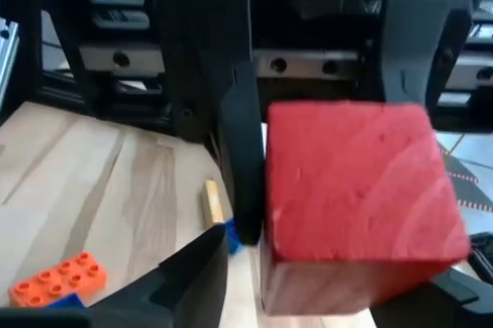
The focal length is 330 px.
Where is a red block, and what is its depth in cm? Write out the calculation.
Pixel: (366, 233)
Edges: (267, 208), (456, 208)
Apparent size = 456 - 267 = 189 px
True size ≈ 3.4 cm
Depth = focal length * true size / apparent size = 330 * 3.4 / 189 = 5.9 cm
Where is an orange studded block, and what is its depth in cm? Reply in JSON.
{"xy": [77, 277], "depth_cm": 27.7}
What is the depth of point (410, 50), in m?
0.10
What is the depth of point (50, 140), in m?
0.42
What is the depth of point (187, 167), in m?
0.48
